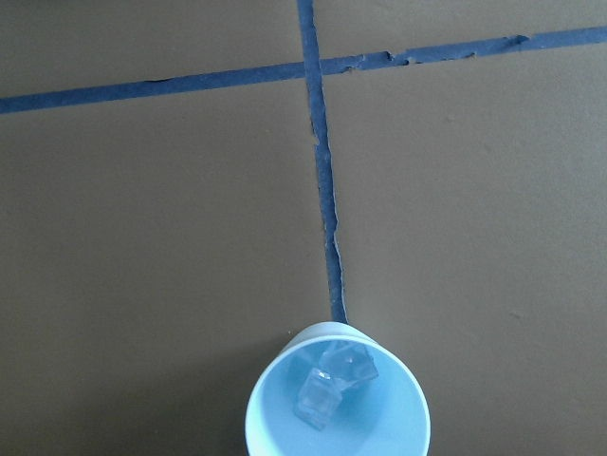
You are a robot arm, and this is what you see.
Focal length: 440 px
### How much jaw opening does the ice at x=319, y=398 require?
approx. 2.3 cm

